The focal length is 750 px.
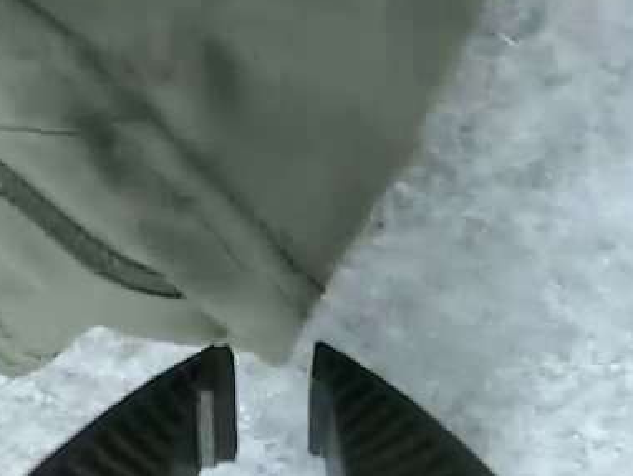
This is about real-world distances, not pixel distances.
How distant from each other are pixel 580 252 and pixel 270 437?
96 millimetres

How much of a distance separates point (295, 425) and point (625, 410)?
0.10m

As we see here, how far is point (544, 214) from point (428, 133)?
3.8cm

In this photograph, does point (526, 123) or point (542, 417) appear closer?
point (526, 123)

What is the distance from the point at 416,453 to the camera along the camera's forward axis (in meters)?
0.10

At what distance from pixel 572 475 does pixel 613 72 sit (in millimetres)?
133

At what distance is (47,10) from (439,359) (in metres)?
0.13

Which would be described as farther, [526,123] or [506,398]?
[506,398]

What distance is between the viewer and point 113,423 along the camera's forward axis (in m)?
0.11

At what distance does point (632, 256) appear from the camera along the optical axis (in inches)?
7.46

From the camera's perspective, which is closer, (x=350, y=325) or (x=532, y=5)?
(x=532, y=5)

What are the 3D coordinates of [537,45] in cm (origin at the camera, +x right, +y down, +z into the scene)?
(4.5, -3.9, 15.5)

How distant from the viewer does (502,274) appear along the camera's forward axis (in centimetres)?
18.7

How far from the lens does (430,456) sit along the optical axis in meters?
0.10

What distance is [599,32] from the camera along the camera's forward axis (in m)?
0.15

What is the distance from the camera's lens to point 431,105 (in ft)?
0.50

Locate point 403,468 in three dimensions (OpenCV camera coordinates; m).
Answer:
(0.012, 0.031, 0.101)

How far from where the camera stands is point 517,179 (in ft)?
0.56

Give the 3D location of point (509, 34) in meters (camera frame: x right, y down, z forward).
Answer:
(0.038, -0.041, 0.152)

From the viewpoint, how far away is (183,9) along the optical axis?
13.1cm
